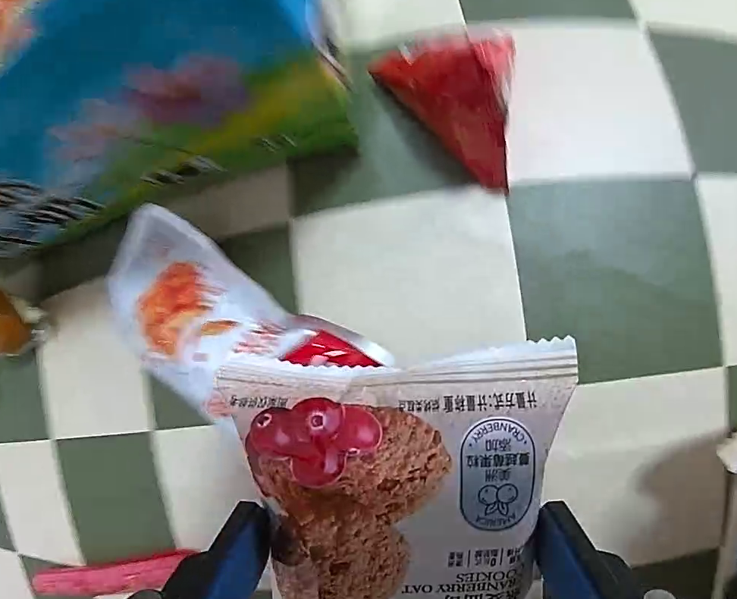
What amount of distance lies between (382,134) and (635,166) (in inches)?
3.38

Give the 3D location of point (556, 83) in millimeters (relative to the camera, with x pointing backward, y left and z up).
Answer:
(-141, -63, 78)

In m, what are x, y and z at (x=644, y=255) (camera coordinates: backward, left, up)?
(-0.129, -0.086, 0.017)

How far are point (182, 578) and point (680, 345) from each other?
0.151 m

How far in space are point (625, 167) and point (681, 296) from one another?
0.150 ft

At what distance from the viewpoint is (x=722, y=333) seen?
0.398ft

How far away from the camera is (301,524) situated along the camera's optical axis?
93 millimetres

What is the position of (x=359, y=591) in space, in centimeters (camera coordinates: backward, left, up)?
(-9.0, 0.3, -6.5)

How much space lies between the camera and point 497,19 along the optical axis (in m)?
0.149

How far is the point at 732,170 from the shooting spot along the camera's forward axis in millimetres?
126

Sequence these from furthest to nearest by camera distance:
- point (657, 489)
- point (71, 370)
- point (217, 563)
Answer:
point (71, 370) → point (657, 489) → point (217, 563)

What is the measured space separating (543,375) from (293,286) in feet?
0.306

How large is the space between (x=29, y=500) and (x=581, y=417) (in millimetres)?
261

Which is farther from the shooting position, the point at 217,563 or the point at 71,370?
the point at 71,370

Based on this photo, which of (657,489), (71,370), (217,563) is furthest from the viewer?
(71,370)

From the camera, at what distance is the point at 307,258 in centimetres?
15.7

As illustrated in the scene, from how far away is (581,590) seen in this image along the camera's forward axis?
0.067m

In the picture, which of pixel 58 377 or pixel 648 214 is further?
pixel 58 377

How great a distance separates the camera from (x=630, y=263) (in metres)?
0.130

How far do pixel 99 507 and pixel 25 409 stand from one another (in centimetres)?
6.7

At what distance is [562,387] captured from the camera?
0.089 m

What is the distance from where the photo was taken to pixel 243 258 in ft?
0.534

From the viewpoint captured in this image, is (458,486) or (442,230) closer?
(458,486)
